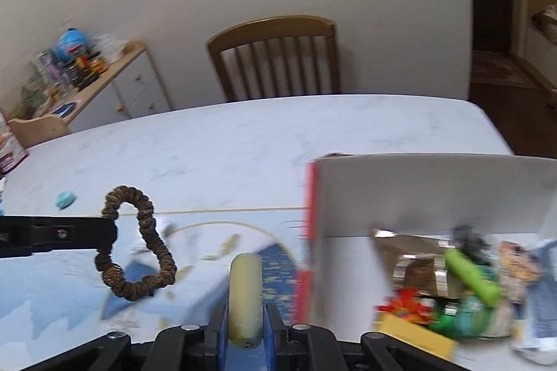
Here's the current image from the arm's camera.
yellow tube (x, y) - (244, 296)
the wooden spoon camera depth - Not found
